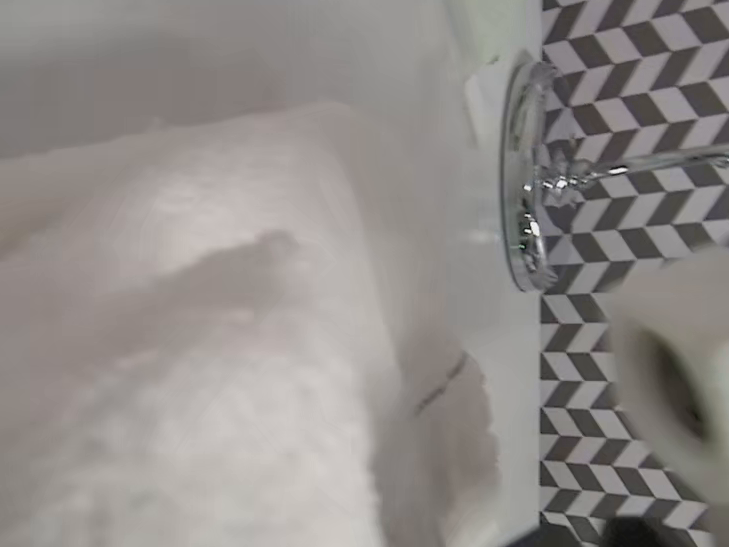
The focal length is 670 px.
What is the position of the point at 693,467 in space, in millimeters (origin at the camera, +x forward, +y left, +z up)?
(127, -53, -31)

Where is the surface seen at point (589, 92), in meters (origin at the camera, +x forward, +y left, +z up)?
(0.631, -0.169, 0.131)

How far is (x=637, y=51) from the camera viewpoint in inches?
24.29

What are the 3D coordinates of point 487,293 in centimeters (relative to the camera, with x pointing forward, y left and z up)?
(49.9, -7.8, -1.6)

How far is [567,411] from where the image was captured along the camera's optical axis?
66.2 cm

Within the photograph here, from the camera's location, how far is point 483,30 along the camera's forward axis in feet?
1.460

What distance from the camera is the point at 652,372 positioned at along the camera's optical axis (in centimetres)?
13.2

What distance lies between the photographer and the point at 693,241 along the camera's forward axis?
625 millimetres

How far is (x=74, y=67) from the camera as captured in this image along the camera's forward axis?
147mm

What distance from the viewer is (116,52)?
0.160m

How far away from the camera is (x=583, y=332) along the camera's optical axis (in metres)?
0.656

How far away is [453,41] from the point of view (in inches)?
16.03
